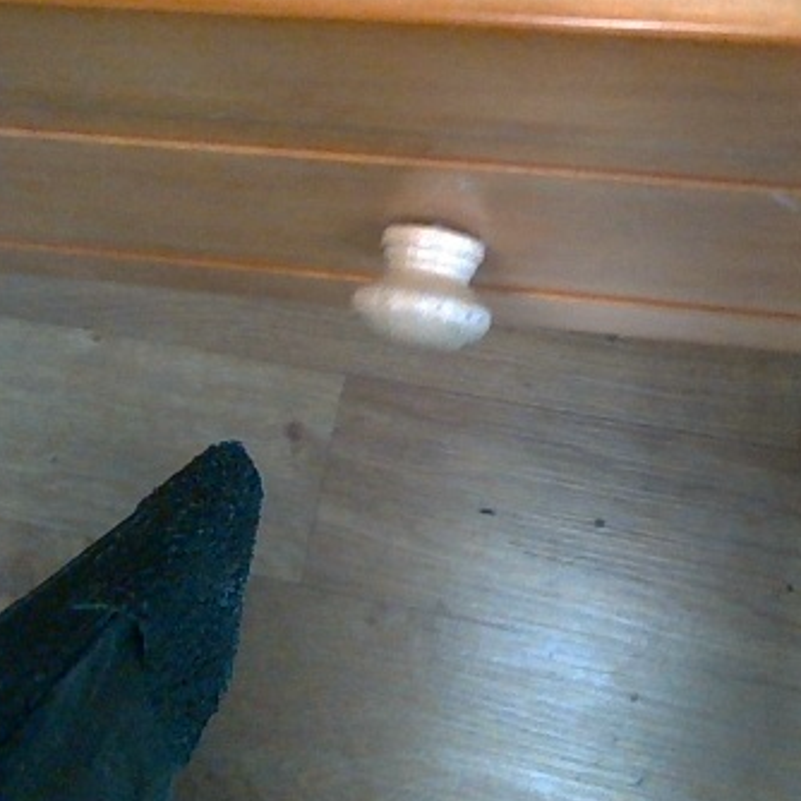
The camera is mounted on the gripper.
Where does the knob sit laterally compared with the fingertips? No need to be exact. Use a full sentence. The horizontal offset in the image from the tool tip to the knob is 1 in to the left.
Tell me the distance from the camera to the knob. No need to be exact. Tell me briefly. The depth at the knob is 7 in.
